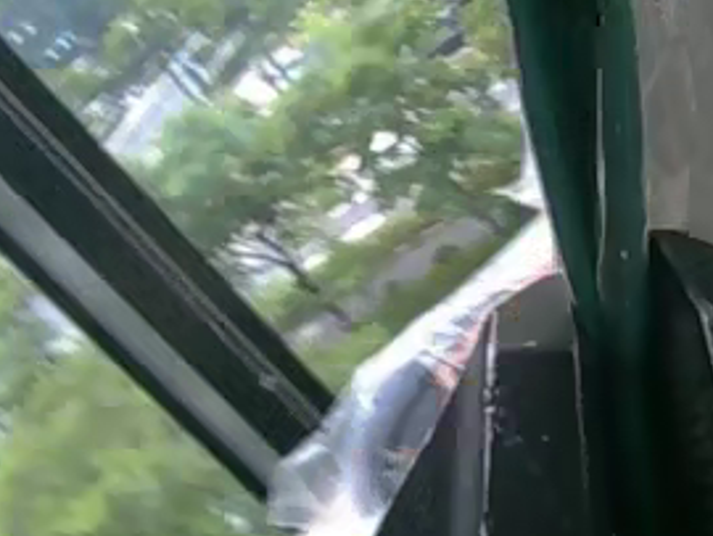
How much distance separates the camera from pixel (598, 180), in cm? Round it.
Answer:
7 cm.
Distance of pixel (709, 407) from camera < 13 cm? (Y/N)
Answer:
Y.
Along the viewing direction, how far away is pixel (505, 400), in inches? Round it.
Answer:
3 in.
